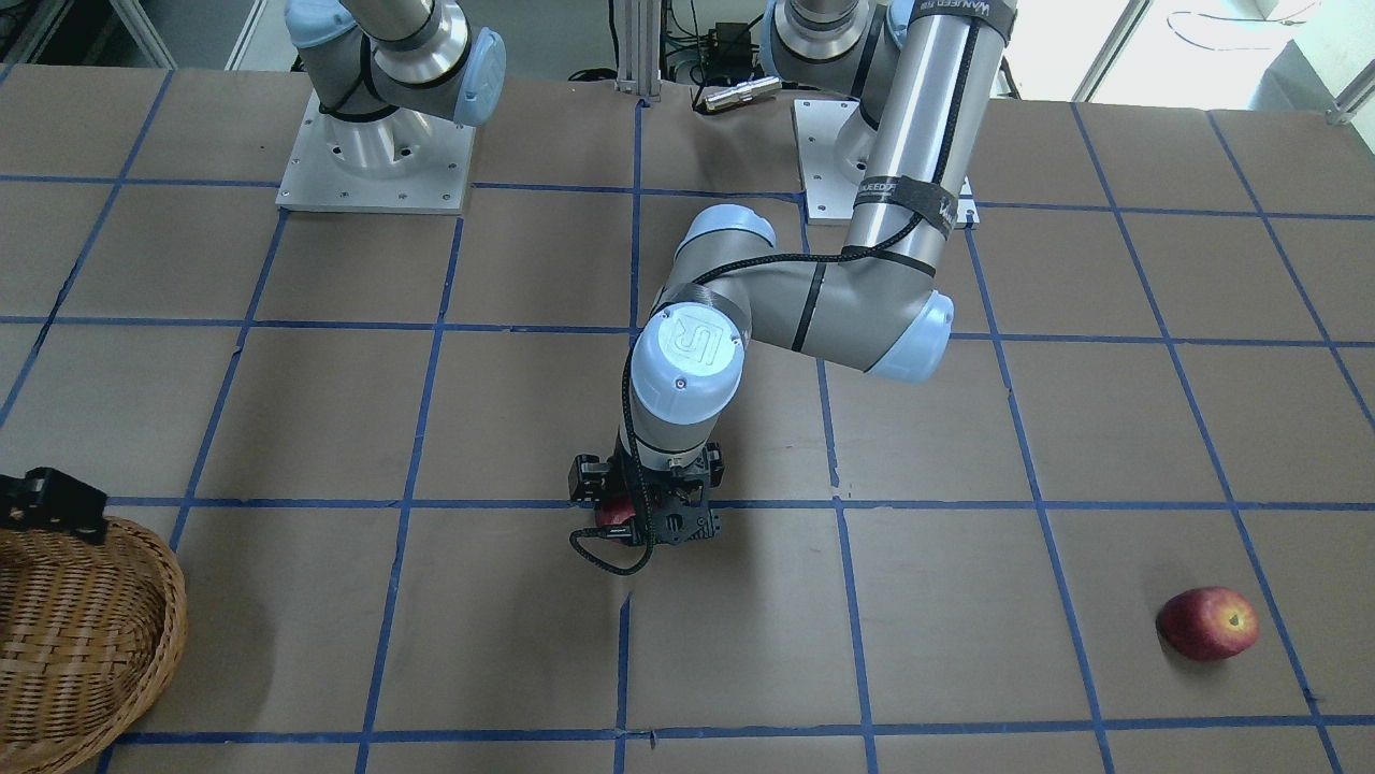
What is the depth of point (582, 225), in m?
1.05
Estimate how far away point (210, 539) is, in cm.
80.9
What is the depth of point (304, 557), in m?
0.80
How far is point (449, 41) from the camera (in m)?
0.85
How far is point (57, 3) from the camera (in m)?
2.34
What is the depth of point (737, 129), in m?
1.15
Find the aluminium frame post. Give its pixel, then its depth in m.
(638, 20), 1.085 m
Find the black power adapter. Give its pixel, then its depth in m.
(729, 43), 2.223 m
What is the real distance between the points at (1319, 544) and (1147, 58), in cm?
220.3
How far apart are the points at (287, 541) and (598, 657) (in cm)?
36.4
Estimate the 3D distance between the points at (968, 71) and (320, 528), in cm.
77.1
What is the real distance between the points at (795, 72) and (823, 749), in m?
0.80
